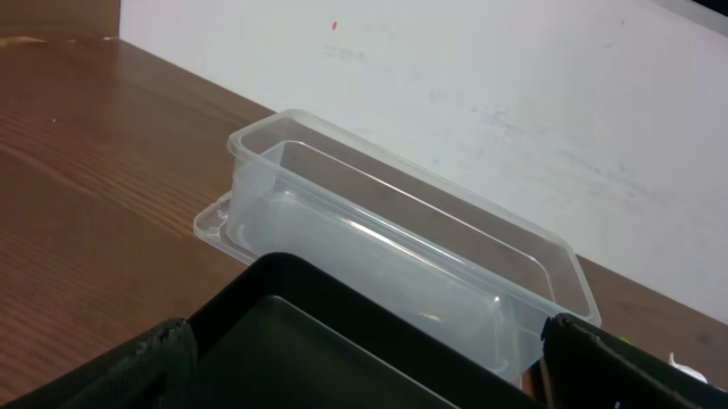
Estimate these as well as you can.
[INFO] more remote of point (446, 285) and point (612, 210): Point (612, 210)
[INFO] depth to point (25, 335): 0.216 m
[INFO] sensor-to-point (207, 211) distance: 0.349 m
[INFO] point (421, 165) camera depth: 0.613 m
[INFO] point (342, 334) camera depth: 0.299 m
